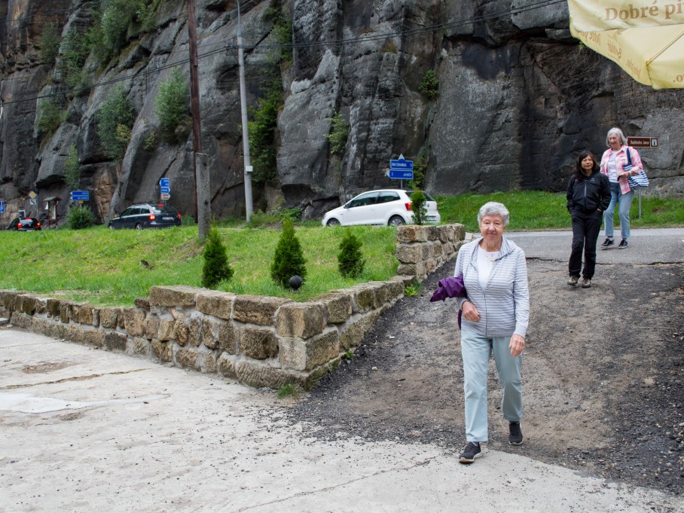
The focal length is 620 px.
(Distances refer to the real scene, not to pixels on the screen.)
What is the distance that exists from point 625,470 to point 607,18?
304 centimetres

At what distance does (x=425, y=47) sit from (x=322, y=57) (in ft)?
15.7

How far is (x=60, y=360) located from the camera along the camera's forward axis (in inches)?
294

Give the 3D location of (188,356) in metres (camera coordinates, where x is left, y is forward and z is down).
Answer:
(1.71, 6.90, 1.12)

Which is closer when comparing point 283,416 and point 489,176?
point 283,416

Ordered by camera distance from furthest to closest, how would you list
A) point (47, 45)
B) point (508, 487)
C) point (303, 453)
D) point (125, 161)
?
point (47, 45) > point (125, 161) > point (303, 453) > point (508, 487)

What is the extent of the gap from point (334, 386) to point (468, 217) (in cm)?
1517

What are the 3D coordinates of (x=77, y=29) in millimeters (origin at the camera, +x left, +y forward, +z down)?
(18349, 43145, -15725)

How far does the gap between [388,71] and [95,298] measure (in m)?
16.9

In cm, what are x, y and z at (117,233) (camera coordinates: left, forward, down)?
(633, 1750, -64)

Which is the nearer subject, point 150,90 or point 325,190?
point 325,190

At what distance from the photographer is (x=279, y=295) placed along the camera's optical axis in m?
6.39

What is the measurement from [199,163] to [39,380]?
10028 mm

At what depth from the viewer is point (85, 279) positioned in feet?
38.0

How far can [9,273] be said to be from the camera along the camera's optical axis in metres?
14.6

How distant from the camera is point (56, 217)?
41759 mm

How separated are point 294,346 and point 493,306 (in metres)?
2.28

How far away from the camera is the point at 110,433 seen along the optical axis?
470cm

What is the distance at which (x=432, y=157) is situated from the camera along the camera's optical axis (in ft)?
77.2

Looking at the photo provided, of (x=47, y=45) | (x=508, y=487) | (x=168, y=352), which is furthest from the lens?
(x=47, y=45)

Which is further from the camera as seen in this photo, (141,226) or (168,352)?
(141,226)

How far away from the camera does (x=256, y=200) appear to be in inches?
1165

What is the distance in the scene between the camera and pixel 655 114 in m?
18.6
